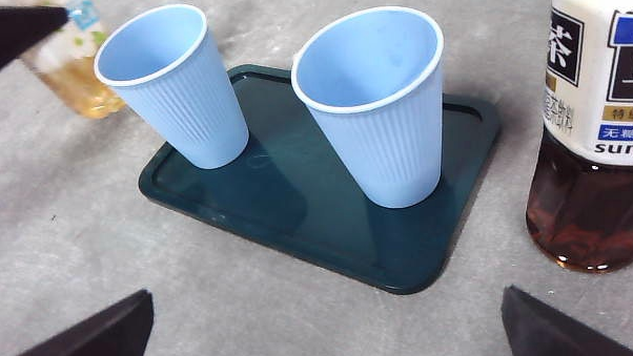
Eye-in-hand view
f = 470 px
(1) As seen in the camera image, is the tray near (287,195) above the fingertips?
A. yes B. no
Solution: A. yes
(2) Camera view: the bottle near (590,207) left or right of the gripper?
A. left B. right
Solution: B. right
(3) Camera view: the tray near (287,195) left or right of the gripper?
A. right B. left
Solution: B. left
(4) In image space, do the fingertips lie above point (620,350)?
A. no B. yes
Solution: B. yes
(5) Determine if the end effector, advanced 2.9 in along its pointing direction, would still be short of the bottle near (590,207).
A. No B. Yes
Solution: B. Yes
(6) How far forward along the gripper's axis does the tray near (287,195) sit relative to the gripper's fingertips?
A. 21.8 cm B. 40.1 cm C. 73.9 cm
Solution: A. 21.8 cm
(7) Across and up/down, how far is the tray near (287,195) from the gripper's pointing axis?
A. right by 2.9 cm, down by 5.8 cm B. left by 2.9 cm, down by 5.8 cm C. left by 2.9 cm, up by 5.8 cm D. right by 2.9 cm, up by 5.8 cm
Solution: B. left by 2.9 cm, down by 5.8 cm
